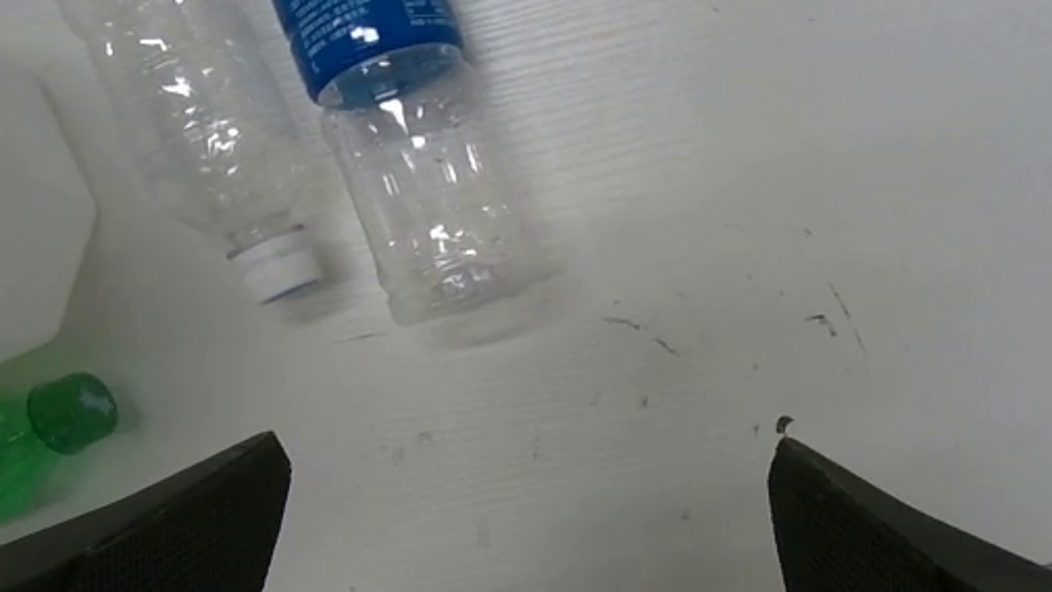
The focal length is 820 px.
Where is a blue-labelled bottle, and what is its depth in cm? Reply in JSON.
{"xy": [361, 3], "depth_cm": 28.4}
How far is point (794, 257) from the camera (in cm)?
35.3
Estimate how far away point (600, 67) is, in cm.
34.4
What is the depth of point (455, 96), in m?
0.347
